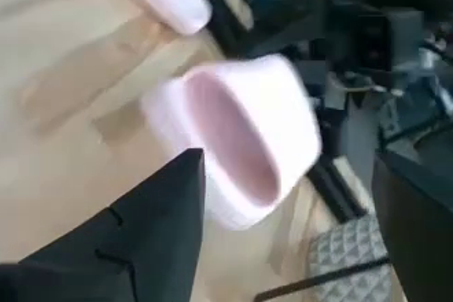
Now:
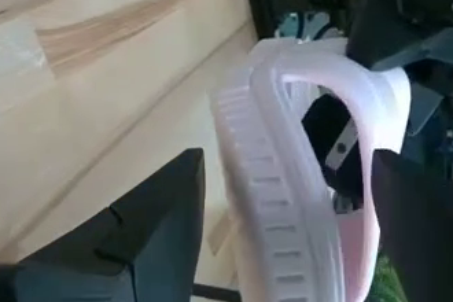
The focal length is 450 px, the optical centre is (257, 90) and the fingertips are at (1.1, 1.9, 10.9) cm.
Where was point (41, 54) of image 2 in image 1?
[99, 135]
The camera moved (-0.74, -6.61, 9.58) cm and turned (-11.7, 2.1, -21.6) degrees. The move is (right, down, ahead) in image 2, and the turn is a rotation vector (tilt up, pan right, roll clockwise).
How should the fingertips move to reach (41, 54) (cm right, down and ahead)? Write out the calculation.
Same point in image 1: (99, 135)
Lens distortion: small
Without the rotation = (99, 135) rotated by (11.7, -2.1, 21.6) degrees = (90, -21)
Shift in y = -21 - 54 = -75 px
Pixels from centre = -21 - 90 = -111 px
Depth = (focal length * move down - pixels from centre * move ahead) / shift = (450 * (-6.61) - (-111) * 9.58) / (-75) = (-2974.5 - (-1063.38)) / (-75) = -1911.12 / (-75) = 25.5 cm
Right of the camera = (x - centre x) * depth / focal length = (41 - 257) * 25.5 / 450 = -12.2 cm
Down from the camera = (y - centre y) * depth / focal length = (54 - 90) * 25.5 / 450 = -2.0 cm
Offset = (right, down, depth) - fingertips = (-12.2, -2.0, 25.5) - (1.1, 1.9, 10.9) = (-13.3, -3.9, 14.6) cm
Would the fingertips close on that exact spot? no
